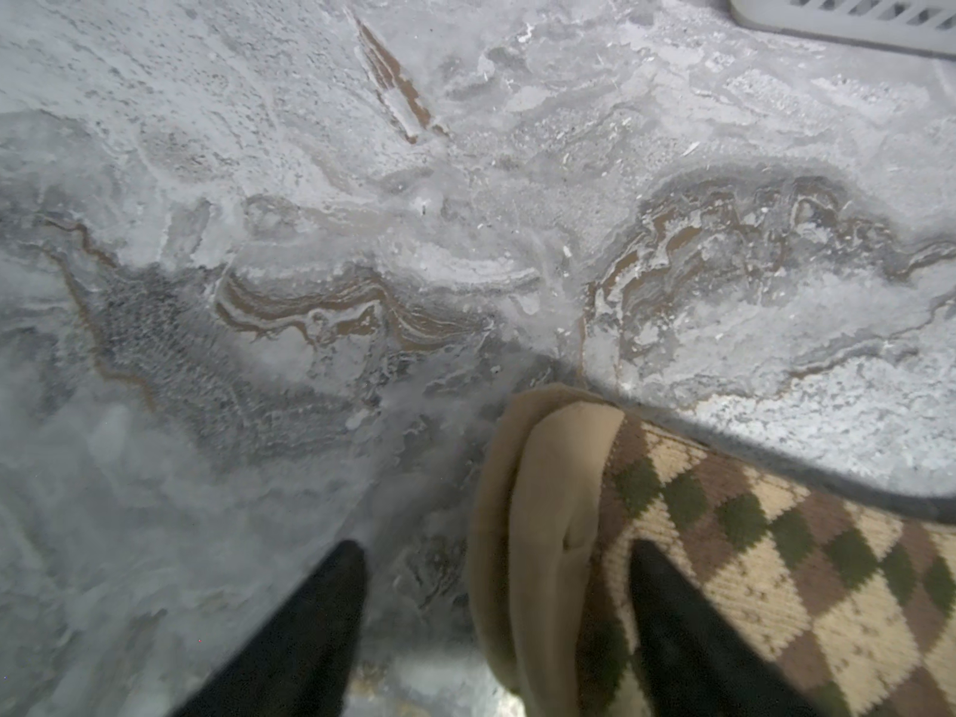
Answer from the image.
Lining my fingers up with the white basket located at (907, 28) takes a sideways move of one hundred forty-five millimetres right.
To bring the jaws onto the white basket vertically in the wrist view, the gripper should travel one hundred seventeen millimetres up.
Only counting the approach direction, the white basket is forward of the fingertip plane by one hundred eleven millimetres.
